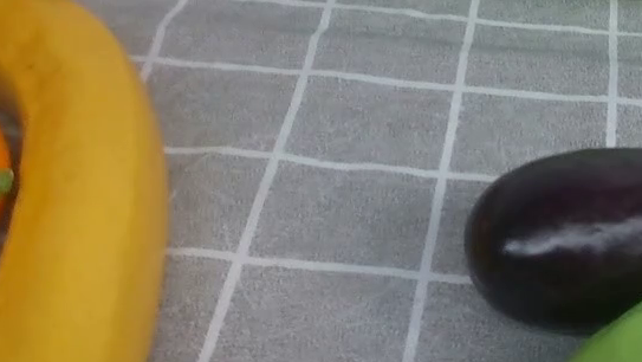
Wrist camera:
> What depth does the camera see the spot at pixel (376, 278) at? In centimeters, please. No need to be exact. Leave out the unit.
28
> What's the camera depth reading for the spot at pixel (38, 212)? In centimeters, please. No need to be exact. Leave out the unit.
25
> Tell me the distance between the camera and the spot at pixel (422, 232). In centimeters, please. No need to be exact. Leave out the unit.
29
